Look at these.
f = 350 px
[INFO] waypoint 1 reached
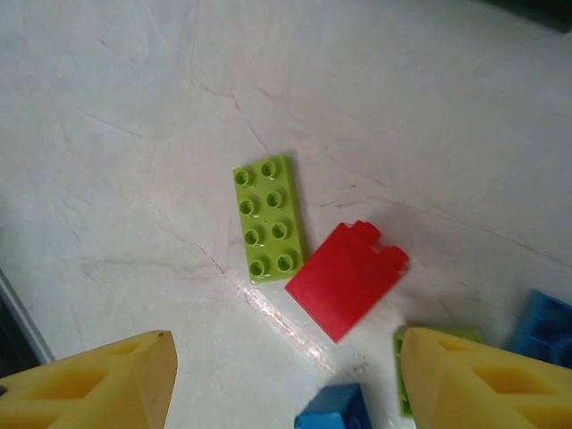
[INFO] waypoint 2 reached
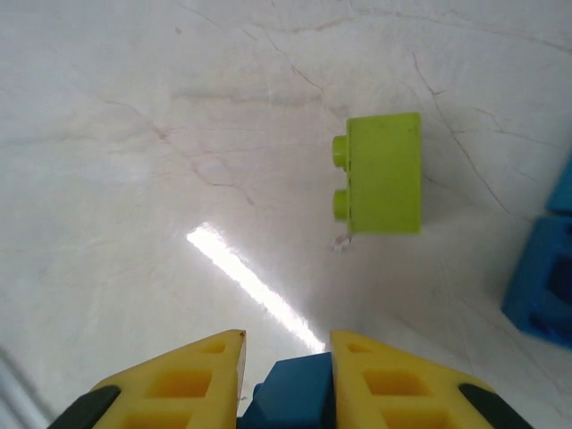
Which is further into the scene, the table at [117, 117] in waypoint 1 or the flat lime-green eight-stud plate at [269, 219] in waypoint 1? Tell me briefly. That's the table.
